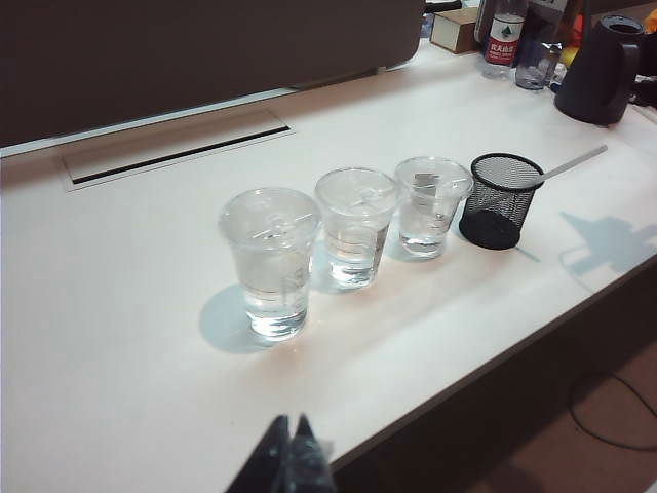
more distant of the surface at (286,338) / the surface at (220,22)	The surface at (220,22).
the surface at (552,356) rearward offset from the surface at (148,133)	56 cm.
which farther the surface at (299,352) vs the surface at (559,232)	The surface at (559,232).
